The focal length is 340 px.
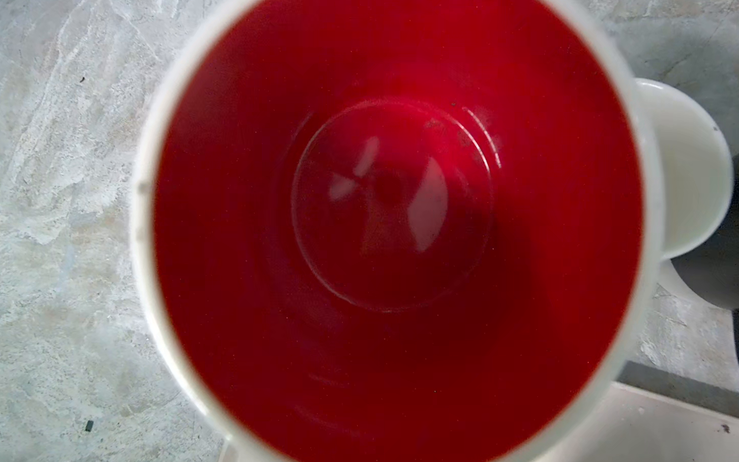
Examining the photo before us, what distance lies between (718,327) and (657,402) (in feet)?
0.200

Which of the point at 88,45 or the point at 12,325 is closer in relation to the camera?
the point at 12,325

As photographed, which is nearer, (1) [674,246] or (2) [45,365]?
(1) [674,246]

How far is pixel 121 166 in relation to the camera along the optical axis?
0.299 m

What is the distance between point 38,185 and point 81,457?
7.99 inches

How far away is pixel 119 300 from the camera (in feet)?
0.915

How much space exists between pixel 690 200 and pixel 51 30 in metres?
0.506

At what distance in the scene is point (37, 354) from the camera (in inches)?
11.16

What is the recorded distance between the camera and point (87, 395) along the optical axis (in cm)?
27.1

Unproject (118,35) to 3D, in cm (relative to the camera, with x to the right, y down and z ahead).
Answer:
(-22.4, -16.6, 32.3)

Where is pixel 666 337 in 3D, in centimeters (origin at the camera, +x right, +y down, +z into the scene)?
(18.9, 6.3, 20.6)

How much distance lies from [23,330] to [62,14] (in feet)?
0.870

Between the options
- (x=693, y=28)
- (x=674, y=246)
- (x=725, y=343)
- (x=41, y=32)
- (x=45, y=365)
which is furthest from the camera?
(x=41, y=32)

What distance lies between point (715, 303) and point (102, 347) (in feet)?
1.308

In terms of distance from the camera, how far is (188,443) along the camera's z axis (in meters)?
0.252

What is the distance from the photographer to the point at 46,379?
0.914 ft

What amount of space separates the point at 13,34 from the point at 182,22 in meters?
0.168

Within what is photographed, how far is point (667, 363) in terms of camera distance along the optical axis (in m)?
0.203

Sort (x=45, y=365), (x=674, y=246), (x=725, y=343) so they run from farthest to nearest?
(x=45, y=365), (x=725, y=343), (x=674, y=246)

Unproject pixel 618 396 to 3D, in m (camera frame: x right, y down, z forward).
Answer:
(0.154, 0.095, 0.203)

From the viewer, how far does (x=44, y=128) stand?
31.9cm

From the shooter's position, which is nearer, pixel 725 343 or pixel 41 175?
pixel 725 343

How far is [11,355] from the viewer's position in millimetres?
287
